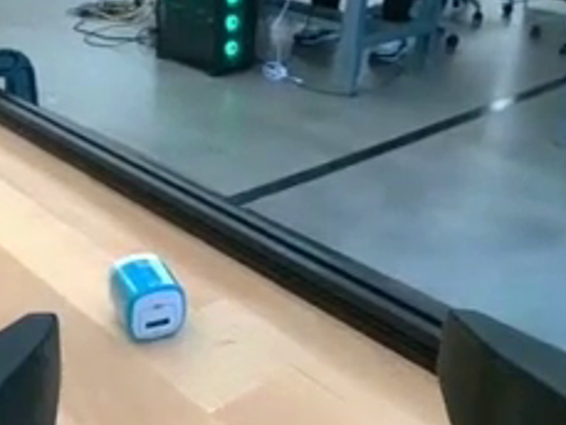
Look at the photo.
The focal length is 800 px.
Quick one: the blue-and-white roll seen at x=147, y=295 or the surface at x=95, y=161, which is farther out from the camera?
The surface at x=95, y=161

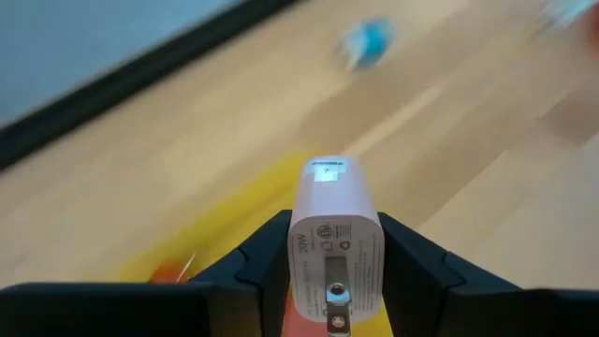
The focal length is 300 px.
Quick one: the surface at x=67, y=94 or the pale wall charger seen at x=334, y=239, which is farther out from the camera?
The surface at x=67, y=94

